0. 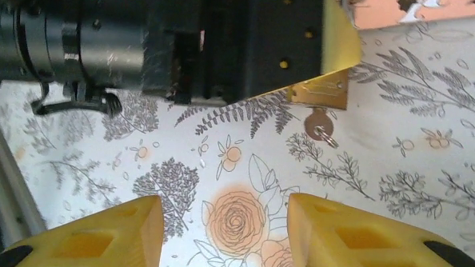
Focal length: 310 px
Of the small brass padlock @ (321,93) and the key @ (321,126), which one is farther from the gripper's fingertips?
the key

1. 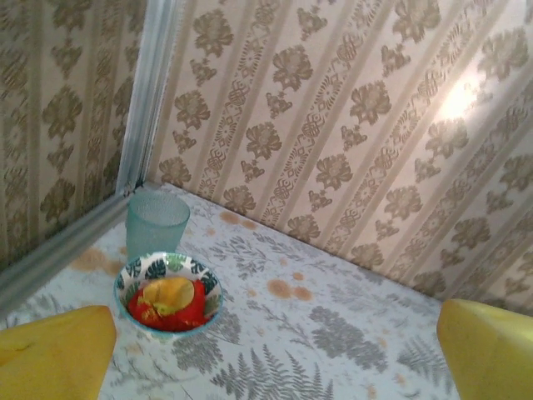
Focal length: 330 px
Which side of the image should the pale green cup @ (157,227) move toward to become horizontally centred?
right

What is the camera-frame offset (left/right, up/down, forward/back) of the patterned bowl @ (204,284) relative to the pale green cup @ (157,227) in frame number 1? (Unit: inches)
2.1 in right; 2.9 in down; 0.8 in forward

